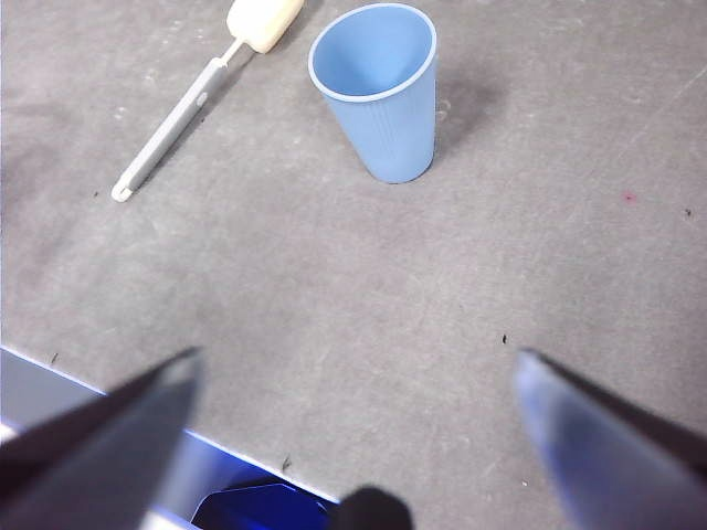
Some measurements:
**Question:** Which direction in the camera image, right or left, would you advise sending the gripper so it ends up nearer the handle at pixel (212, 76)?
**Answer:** left

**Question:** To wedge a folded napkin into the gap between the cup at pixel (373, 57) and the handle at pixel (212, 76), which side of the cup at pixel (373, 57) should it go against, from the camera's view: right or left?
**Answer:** left

